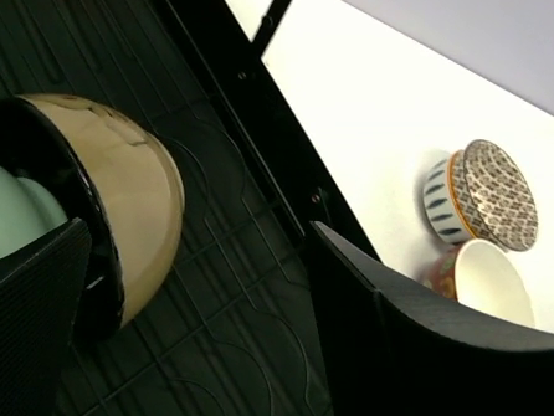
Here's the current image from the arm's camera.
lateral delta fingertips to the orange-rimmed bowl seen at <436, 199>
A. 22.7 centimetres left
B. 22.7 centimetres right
B
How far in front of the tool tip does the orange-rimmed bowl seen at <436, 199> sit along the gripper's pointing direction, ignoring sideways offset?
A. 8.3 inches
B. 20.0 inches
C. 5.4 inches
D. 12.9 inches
A
